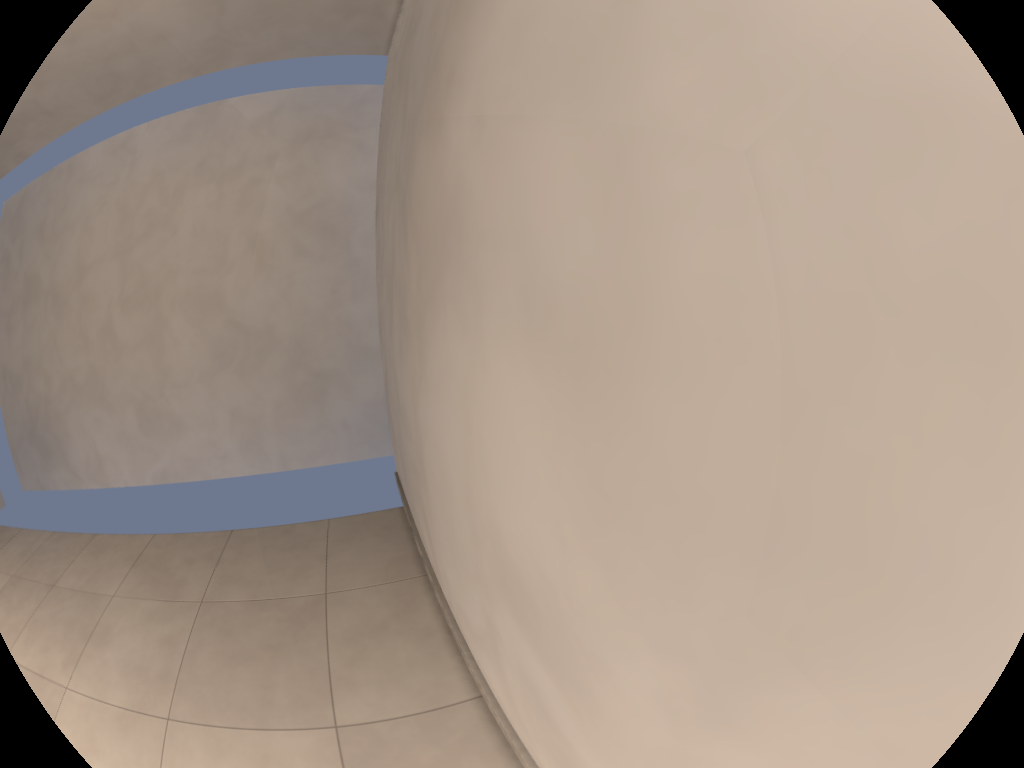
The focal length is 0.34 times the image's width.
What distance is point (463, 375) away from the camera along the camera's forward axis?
409 millimetres

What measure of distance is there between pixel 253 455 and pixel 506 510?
2.531m

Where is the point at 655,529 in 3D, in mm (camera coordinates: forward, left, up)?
(150, -71, -72)

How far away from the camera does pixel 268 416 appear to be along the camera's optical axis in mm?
2004

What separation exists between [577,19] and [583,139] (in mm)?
98

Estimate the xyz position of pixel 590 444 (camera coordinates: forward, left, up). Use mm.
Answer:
(194, -46, -35)

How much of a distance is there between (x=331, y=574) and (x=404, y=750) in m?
0.842

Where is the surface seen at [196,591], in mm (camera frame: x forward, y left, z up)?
(821, 1349, -887)

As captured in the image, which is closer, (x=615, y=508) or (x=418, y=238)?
(x=615, y=508)

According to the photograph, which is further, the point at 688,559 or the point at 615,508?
the point at 615,508

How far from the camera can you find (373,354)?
2286 millimetres

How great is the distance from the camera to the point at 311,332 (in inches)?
81.38

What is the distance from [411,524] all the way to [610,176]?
5.174 feet

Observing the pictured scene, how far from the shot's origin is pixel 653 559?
151mm

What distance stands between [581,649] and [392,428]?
67.17 inches

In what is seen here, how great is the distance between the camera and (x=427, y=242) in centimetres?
51.9

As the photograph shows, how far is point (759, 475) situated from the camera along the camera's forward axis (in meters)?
0.098

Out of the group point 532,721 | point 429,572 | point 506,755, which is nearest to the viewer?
point 532,721

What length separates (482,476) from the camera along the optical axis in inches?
15.45

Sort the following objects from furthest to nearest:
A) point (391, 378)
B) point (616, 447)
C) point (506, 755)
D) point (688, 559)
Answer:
1. point (391, 378)
2. point (506, 755)
3. point (616, 447)
4. point (688, 559)

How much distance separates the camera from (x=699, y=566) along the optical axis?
0.124 meters

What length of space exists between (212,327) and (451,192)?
241.9 centimetres

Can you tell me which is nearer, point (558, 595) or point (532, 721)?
point (558, 595)
